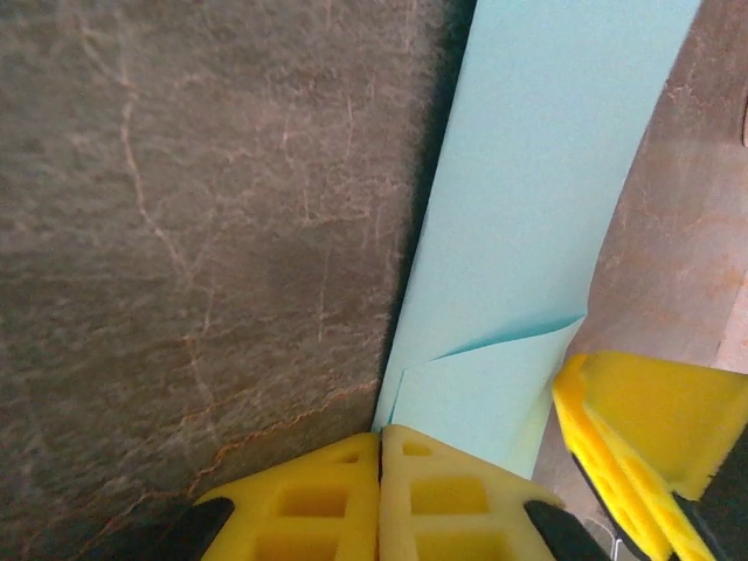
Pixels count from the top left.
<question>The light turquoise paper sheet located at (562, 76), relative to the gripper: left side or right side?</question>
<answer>The answer is right.</answer>
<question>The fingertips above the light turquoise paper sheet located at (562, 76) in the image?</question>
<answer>No.</answer>
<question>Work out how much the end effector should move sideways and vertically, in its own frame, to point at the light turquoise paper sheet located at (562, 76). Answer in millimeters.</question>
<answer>To line the gripper up with the light turquoise paper sheet located at (562, 76) in its own frame, it should move 42 millimeters right and 69 millimeters up.</answer>
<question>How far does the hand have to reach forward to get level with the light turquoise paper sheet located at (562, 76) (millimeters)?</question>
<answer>The light turquoise paper sheet located at (562, 76) is 45 millimeters ahead.</answer>
